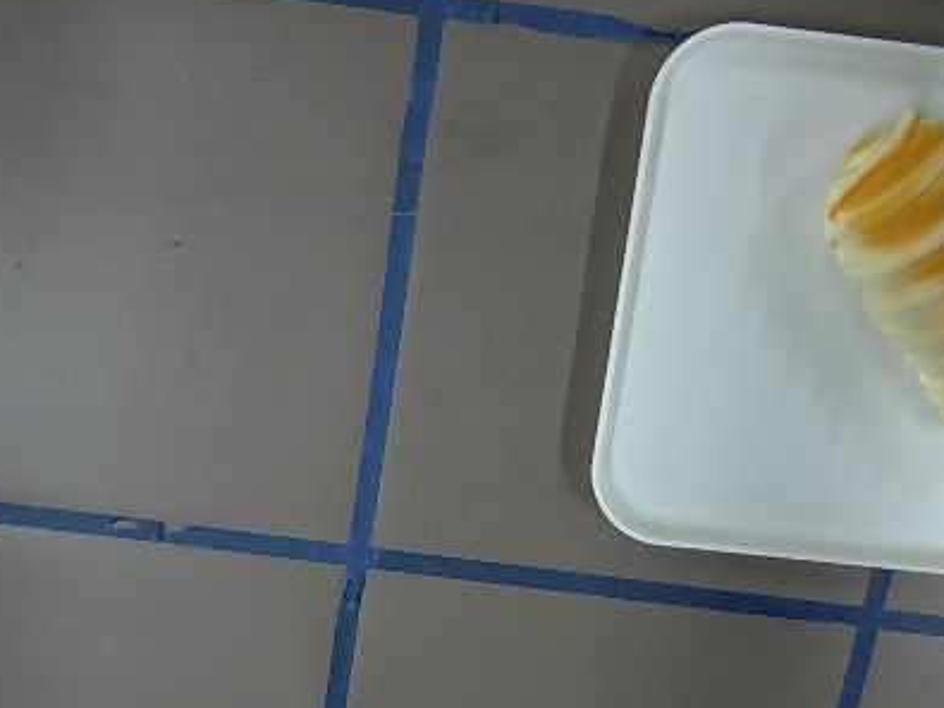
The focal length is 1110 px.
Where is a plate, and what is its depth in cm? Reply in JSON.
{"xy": [765, 424], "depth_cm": 48.6}
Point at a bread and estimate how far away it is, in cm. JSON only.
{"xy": [926, 230], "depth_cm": 42.7}
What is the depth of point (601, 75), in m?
0.45
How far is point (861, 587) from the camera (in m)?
0.51
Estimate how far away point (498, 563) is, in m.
0.50
